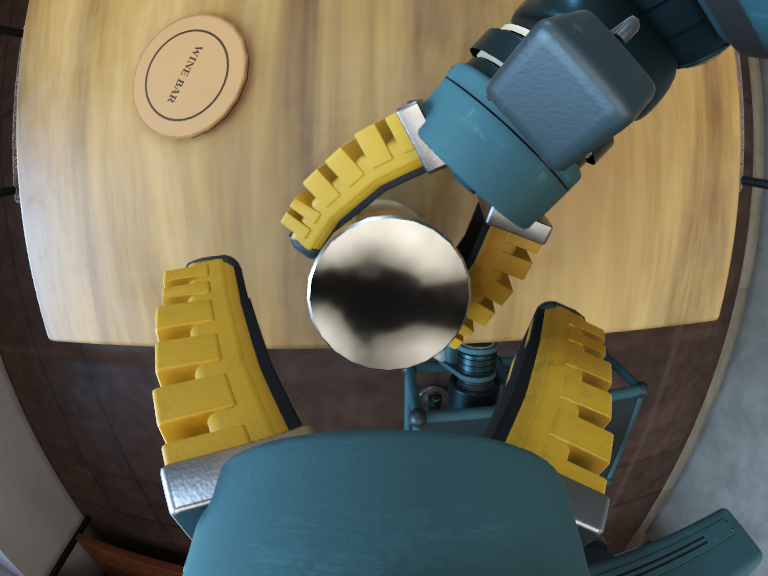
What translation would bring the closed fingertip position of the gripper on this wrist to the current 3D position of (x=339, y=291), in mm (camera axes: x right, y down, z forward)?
(-17, -11, 13)

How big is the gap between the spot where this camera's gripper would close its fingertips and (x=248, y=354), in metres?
0.052

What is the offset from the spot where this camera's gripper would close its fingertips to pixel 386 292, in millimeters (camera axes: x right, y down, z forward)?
(0, -11, 14)

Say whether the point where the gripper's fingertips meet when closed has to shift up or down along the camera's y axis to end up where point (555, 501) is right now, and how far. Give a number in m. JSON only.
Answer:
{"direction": "down", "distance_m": 0.017}

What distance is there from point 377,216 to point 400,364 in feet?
0.187

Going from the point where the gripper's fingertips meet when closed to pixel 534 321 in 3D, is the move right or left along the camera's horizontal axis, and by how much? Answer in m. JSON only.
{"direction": "right", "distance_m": 0.046}

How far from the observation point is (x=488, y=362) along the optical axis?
0.633 metres

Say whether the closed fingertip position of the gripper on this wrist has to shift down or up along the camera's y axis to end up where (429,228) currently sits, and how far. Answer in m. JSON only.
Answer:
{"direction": "up", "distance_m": 0.033}

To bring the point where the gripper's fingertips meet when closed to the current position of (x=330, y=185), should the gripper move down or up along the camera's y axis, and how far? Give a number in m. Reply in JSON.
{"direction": "up", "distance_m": 0.054}

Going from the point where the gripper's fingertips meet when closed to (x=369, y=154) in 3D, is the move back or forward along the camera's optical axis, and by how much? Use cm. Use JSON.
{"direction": "forward", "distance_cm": 1.9}

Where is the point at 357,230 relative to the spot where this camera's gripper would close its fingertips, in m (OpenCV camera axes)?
(-0.010, -0.032, 0.007)

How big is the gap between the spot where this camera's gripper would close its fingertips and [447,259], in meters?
0.033

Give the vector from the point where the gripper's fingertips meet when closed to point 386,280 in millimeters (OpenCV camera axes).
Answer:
(0, -15, 13)

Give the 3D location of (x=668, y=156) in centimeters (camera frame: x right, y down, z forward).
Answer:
(23.5, -10.9, 23.0)

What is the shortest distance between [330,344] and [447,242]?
2.24 inches

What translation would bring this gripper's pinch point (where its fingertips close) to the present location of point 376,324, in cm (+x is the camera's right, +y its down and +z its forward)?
(-0.4, 0.1, 1.8)

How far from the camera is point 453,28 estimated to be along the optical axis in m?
0.204

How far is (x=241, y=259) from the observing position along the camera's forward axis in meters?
0.249

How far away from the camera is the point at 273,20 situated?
7.81 inches

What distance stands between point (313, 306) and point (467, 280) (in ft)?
0.185
